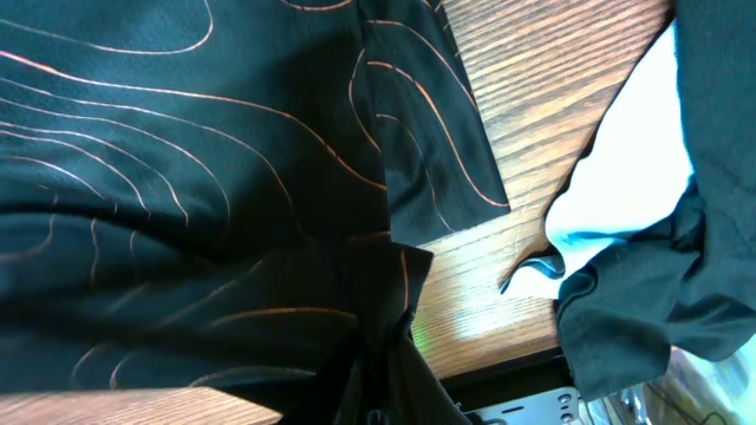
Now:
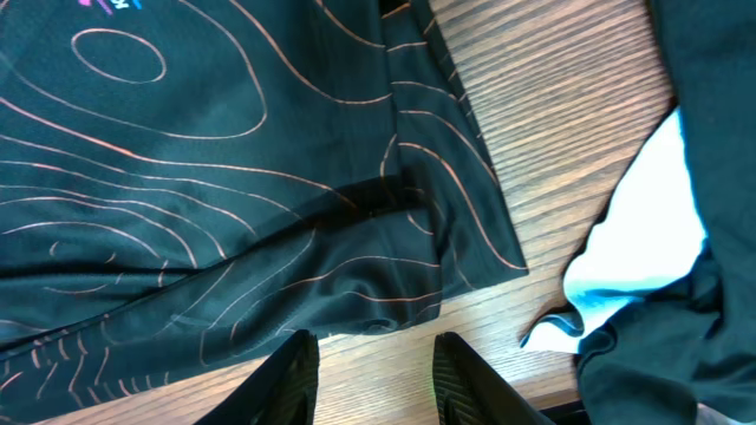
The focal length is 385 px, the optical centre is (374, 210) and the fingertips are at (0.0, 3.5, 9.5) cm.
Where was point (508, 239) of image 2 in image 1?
[489, 173]
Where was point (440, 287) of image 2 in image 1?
[416, 227]
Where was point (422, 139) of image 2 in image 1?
[393, 58]
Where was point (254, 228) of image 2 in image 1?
[211, 169]
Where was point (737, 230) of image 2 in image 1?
[725, 164]
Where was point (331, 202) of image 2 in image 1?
[296, 136]
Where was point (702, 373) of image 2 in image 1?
[677, 315]
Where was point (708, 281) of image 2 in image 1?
[691, 219]
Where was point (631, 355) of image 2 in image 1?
[610, 298]
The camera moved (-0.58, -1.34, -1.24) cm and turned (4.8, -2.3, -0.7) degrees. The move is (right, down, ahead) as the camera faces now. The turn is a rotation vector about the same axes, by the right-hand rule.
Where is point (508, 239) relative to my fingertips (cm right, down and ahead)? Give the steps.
Same point in image 1: (489, 173)
Lens distortion: small
Without the rotation = (489, 173) rotated by (-4.8, 2.3, 0.7) degrees = (506, 207)
Parallax in y = 207 − 239 = -32 px
Pixels from centre = 207 − 210 = -3 px
Depth = (focal length × move down − pixels from centre × move ahead) / parallax = (385 × (-1.34) − (-3) × (-1.24)) / (-32) = (-515.9 − 3.72) / (-32) = -519.62 / (-32) = 16.2 cm
Right of the camera = (x − centre x) × depth / focal length = (508 − 374) × 16.2 / 385 = 5.6 cm
Down from the camera = (y − centre y) × depth / focal length = (239 − 210) × 16.2 / 385 = 1.2 cm
Offset = (right, down, depth) − fingertips = (5.6, 1.2, 16.2) − (0.0, 3.5, 9.5) = (5.6, -2.3, 6.7) cm
Between the fingers? no
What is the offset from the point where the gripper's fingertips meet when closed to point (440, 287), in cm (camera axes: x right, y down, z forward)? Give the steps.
Same point in image 1: (416, 227)
Lens distortion: small
Without the rotation = (416, 227) rotated by (-4.8, 2.3, 0.7) degrees = (432, 260)
Parallax in y = 260 − 287 = -27 px
Pixels from centre = 260 − 210 = 50 px
Depth = (focal length × move down − pixels from centre × move ahead) / parallax = (385 × (-1.34) − 50 × (-1.24)) / (-27) = (-515.9 − (-62)) / (-27) = -453.9 / (-27) = 16.8 cm
Right of the camera = (x − centre x) × depth / focal length = (440 − 374) × 16.8 / 385 = 2.9 cm
Down from the camera = (y − centre y) × depth / focal length = (287 − 210) × 16.8 / 385 = 3.4 cm
Offset = (right, down, depth) − fingertips = (2.9, 3.4, 16.8) − (0.0, 3.5, 9.5) = (2.9, -0.1, 7.3) cm
Between the fingers? no
